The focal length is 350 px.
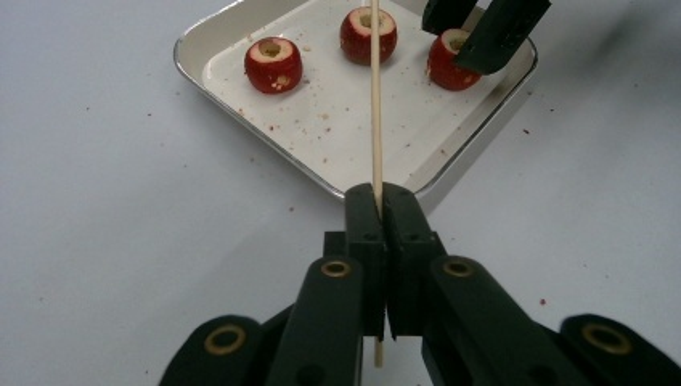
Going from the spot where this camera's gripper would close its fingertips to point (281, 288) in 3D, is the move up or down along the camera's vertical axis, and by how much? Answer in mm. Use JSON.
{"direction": "down", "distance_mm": 29}

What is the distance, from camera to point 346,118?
0.17 m

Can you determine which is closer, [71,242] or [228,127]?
[71,242]

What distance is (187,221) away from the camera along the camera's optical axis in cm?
14.7

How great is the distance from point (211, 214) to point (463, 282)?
11.5 centimetres

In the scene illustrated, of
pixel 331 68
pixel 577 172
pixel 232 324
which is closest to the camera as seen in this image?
pixel 232 324

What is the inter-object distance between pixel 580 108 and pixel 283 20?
0.18 meters

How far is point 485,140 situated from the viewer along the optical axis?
0.575 ft

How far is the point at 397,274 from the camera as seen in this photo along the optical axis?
7.5cm

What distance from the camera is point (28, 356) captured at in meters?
0.12

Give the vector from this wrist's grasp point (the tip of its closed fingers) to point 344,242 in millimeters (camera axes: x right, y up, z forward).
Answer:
(-9, -4, -29)

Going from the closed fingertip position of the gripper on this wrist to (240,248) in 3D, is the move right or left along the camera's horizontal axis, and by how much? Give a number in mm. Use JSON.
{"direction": "left", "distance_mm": 51}

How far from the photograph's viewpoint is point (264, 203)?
6.01 inches

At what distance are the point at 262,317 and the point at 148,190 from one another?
0.255 feet

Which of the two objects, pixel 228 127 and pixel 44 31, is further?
pixel 44 31

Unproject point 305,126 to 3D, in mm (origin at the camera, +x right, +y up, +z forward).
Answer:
(-17, 33, 172)

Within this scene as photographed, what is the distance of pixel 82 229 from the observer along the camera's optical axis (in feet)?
0.47

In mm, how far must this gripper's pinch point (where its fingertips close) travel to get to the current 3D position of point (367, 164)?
53

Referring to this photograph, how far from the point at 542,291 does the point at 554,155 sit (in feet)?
0.24

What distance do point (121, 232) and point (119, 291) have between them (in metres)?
0.03

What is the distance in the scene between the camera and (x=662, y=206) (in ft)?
0.52

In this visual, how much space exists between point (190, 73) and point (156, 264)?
9.8 cm

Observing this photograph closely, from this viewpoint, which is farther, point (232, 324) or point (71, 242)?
point (71, 242)

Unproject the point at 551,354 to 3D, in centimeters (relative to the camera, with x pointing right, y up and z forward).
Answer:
(2.9, -2.2, 4.8)

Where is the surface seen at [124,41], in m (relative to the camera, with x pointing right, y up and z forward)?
(-0.128, 0.090, 0.204)

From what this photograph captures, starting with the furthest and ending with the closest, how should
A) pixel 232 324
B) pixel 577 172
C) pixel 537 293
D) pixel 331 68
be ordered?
pixel 331 68 → pixel 577 172 → pixel 537 293 → pixel 232 324

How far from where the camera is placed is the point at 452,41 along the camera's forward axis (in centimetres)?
17.9
